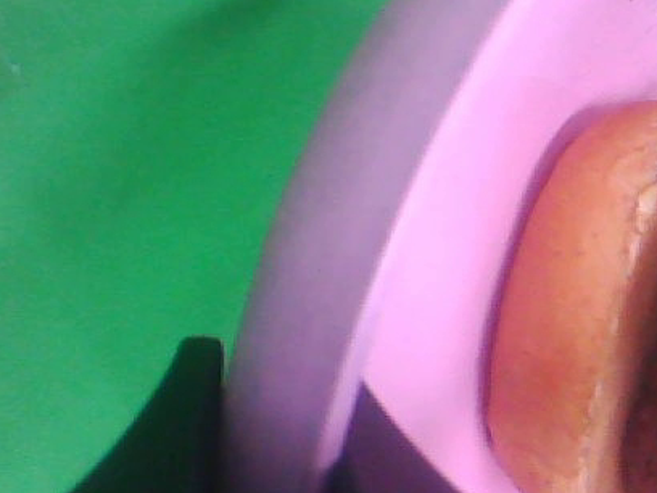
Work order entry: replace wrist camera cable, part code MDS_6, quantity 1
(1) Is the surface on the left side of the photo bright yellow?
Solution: No, it's green.
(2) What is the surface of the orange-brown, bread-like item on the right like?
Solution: It is mostly smooth, with small darker specks and a rough, pale edge.
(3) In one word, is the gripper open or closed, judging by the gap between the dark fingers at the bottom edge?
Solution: Open
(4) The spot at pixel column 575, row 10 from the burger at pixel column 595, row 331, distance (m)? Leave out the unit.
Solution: 0.063
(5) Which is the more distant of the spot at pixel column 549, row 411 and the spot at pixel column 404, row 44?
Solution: spot at pixel column 549, row 411
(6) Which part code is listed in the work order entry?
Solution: The part code listed is MDS_6.
